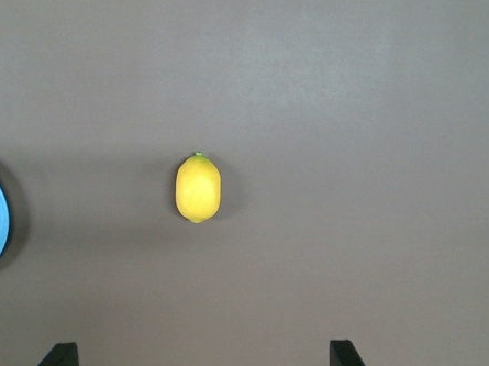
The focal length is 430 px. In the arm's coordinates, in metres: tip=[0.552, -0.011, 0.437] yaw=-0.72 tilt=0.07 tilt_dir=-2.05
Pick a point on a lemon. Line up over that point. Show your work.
Lemon: pixel (198, 192)
Where the gripper would land: (216, 184)
Error right in the picture ≈ -0.023 m
Error up in the picture ≈ -0.009 m
Picture right, in the arm's axes = (cos(yaw), sin(yaw)) = (cos(-0.72), sin(-0.72)) = (0.752, -0.659)
Picture up, in the arm's axes = (-sin(yaw), cos(yaw)) = (0.659, 0.752)
Move = error right · picture right + error up · picture up = -0.023 · (0.752, -0.659) + (-0.009) · (0.659, 0.752) = (-0.023, 0.008) m
New position = tip + move = (0.552, -0.011) + (-0.023, 0.008) = (0.529, -0.003) m
Distance to move = √((-0.023)² + 0.008²) = 0.024 m
Lined up to begin with (within 0.02 m)? 0.024 ≥ 0.02, so no
